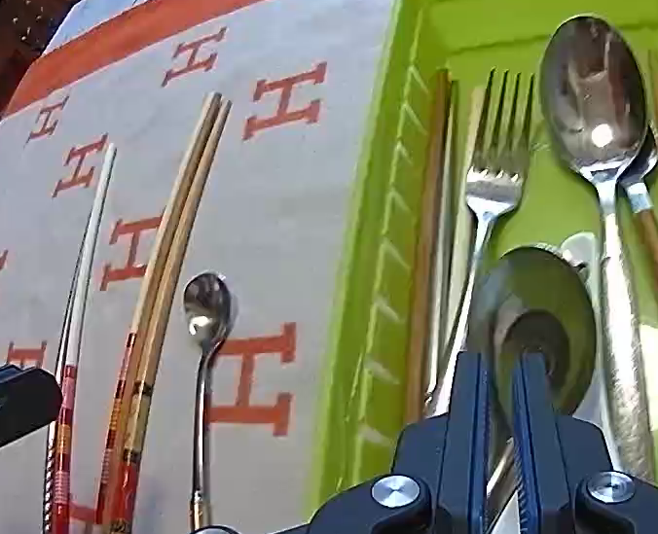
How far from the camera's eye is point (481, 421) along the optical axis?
0.322 feet

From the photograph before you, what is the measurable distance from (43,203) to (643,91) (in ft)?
1.257

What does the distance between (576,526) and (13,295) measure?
0.382 m

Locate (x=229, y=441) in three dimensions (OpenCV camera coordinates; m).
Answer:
(-0.042, 0.067, 0.227)

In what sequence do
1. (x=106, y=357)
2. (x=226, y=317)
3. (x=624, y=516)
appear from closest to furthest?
(x=624, y=516)
(x=226, y=317)
(x=106, y=357)

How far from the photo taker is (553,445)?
87 millimetres

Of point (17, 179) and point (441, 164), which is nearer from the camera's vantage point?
point (441, 164)

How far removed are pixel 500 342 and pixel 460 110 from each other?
0.442ft

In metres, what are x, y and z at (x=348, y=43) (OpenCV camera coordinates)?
(0.007, -0.120, 0.308)

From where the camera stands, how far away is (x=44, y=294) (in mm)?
341

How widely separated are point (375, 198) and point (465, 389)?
9.7 centimetres

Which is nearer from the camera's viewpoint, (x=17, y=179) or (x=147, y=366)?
(x=147, y=366)

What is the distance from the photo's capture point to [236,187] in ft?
0.963

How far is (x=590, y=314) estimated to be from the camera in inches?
5.65

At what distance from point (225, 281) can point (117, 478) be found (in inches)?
4.01

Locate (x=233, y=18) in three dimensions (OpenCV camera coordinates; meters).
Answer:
(-0.074, -0.167, 0.386)

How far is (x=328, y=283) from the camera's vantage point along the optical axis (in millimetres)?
237

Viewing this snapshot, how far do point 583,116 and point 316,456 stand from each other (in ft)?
0.465

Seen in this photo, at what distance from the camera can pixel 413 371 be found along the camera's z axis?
192 mm

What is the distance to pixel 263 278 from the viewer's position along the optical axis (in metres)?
0.256

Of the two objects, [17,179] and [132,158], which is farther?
[17,179]

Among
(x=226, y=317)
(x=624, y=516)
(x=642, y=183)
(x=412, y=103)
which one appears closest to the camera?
(x=624, y=516)

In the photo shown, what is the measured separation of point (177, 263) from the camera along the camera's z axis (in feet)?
0.936
